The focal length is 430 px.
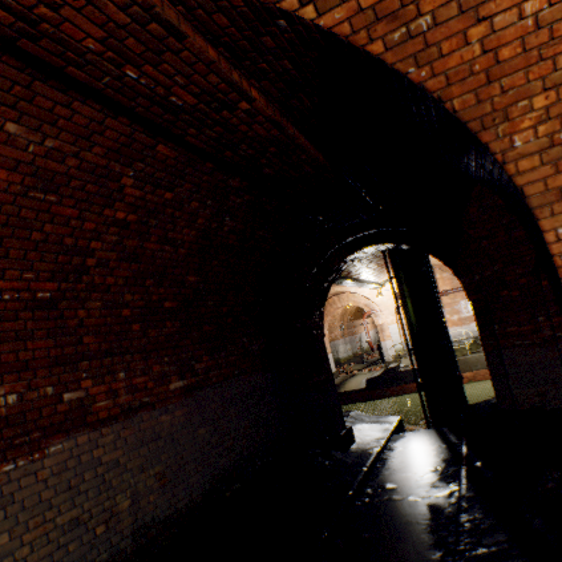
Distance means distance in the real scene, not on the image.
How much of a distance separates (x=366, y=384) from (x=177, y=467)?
1700 cm

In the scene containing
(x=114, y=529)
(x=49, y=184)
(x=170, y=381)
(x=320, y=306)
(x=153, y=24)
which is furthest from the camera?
(x=320, y=306)

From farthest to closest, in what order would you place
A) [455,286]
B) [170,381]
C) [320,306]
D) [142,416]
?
[455,286], [320,306], [170,381], [142,416]

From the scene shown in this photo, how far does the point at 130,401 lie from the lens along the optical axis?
4970 millimetres

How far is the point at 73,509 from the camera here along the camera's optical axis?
3.96 meters

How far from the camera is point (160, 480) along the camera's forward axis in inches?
197

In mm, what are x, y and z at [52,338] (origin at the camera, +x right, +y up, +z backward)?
(-2249, -596, -4234)

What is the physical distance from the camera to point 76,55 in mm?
2883

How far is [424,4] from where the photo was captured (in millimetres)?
2740

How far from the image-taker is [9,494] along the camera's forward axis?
352 centimetres

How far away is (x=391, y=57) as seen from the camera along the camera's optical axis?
9.71ft

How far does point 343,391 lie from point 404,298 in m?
10.9

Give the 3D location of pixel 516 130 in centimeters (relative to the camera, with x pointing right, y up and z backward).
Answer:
(165, 102, -305)

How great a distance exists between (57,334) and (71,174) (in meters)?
1.56

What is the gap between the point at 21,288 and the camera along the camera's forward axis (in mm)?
3930

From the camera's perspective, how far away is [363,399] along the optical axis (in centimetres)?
2135

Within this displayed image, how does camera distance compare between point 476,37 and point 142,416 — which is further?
point 142,416

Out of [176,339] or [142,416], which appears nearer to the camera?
[142,416]

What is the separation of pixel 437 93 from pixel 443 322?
9.53 m

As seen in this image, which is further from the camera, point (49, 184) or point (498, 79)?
point (49, 184)

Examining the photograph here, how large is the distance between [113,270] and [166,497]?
2.81 metres

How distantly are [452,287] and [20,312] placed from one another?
21.2 metres

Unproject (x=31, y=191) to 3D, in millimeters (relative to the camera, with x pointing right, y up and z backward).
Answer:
(-2058, 701, -3689)
